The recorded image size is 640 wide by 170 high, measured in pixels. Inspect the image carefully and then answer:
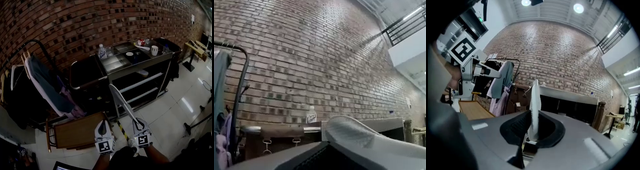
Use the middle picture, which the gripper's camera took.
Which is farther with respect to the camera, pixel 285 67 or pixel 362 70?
pixel 362 70

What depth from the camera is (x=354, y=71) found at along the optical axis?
1406 millimetres

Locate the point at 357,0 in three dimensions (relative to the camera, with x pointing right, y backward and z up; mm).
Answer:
(1456, -3367, 3510)

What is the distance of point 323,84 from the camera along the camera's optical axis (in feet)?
3.491

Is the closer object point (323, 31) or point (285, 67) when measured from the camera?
point (285, 67)

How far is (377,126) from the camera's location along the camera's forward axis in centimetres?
51.0

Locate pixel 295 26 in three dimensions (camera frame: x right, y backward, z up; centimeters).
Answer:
(-30.3, -117.6, 72.7)

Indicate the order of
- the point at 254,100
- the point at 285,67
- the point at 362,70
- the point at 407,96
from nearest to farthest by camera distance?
1. the point at 254,100
2. the point at 285,67
3. the point at 362,70
4. the point at 407,96

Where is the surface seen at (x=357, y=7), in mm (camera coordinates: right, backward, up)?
(1215, -2880, 2677)

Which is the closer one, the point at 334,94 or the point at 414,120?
the point at 334,94

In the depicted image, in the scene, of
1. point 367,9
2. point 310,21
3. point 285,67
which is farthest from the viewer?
point 367,9

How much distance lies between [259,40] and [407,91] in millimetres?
3712

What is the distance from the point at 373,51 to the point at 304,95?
1932mm

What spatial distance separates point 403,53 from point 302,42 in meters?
2.813

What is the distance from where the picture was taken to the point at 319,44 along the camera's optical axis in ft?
4.115

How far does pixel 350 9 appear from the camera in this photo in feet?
7.939

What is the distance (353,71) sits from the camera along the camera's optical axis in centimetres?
139.7

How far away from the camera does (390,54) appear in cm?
261.8

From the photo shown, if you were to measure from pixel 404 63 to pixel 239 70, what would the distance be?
343.2cm

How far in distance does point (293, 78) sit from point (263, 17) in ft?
2.696

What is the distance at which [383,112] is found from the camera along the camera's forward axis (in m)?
1.445

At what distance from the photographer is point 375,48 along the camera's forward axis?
217.9 cm

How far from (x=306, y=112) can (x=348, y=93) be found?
58.8cm
